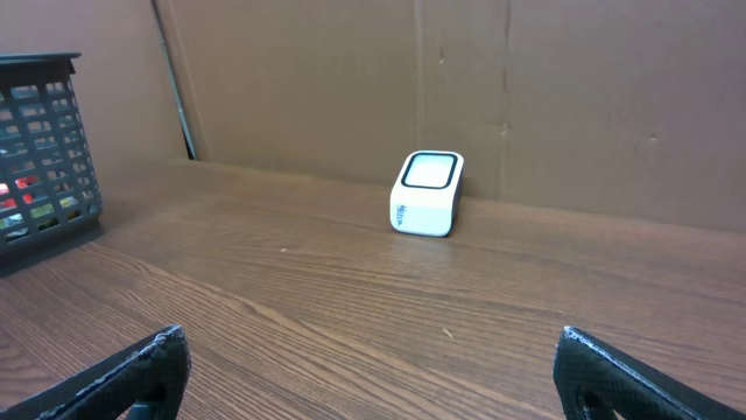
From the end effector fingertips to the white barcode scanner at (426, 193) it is 43.9 cm.
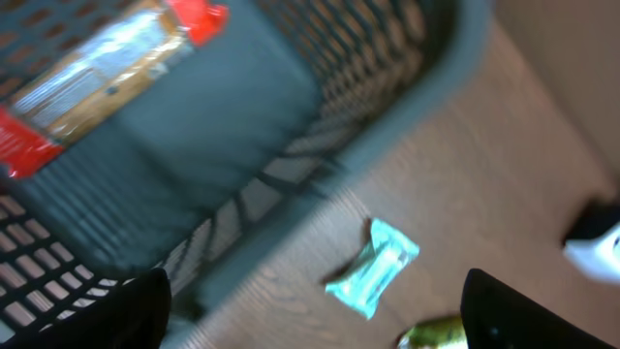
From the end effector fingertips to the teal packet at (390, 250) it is 37.2 cm.
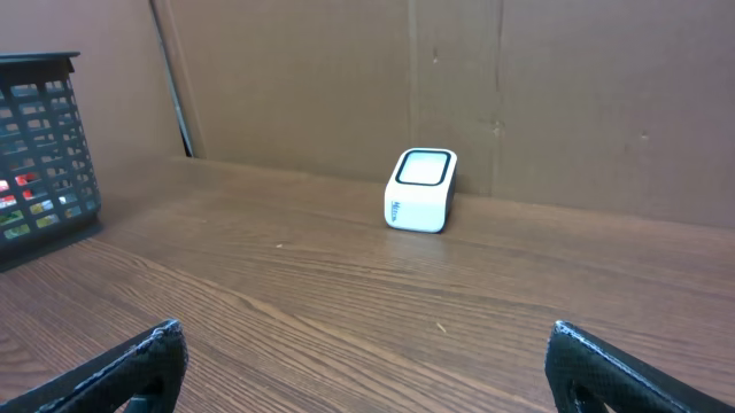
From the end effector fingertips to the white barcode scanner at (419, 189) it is 43.9 cm.
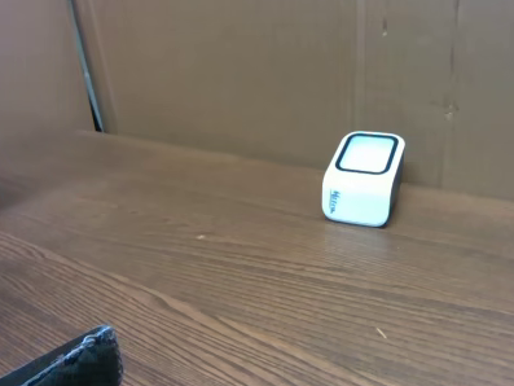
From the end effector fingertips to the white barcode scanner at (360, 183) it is 43.3 cm.
